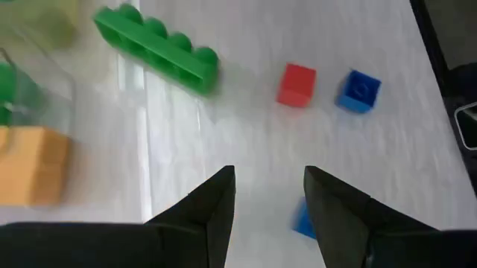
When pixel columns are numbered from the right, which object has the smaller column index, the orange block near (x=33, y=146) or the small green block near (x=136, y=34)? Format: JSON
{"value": "the small green block"}
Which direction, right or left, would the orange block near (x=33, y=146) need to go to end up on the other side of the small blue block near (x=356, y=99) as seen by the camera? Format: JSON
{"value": "right"}
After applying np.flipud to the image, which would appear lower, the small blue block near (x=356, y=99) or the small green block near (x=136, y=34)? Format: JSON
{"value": "the small green block"}
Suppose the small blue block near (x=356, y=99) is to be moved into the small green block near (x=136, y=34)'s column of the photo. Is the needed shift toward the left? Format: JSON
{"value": "yes"}
